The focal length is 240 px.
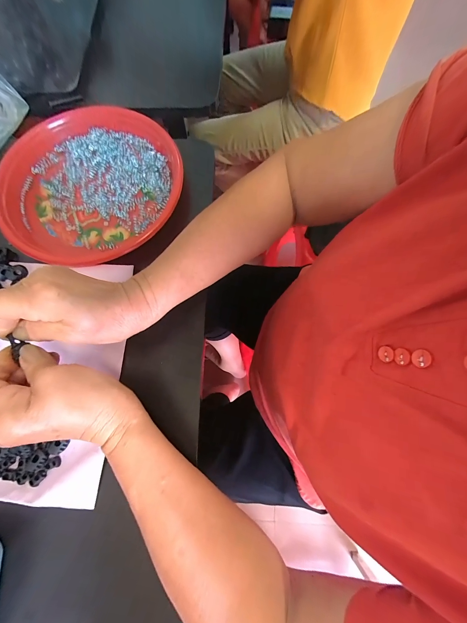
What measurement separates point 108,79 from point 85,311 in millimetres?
725

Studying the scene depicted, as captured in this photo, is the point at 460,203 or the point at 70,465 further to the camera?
the point at 70,465

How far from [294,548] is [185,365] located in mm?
893

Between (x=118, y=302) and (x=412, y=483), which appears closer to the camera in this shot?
(x=412, y=483)

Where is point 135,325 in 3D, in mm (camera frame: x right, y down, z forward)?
(-93, 14, 224)

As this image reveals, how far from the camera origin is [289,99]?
63.0cm

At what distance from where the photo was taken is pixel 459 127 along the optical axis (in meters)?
0.151

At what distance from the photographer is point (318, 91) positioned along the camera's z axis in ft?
2.736

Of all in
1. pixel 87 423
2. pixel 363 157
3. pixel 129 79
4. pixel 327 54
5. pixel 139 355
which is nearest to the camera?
pixel 87 423

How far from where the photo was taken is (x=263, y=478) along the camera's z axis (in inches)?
15.16

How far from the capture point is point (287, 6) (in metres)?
0.788

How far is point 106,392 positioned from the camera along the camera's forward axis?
0.637 ft

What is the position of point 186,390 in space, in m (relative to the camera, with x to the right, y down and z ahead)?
(-0.071, 0.120, 0.354)

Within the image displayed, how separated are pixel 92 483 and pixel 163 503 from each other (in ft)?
0.371

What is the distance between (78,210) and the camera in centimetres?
32.5

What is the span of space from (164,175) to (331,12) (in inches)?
23.48

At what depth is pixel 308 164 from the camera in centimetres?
23.8

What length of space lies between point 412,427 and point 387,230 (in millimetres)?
144

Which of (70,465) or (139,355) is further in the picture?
(139,355)

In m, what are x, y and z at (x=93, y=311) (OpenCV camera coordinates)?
(-0.113, 0.001, 0.191)

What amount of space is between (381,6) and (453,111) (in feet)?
2.447

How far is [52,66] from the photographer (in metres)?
0.365

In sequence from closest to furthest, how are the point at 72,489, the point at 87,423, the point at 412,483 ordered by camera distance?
the point at 412,483 < the point at 87,423 < the point at 72,489
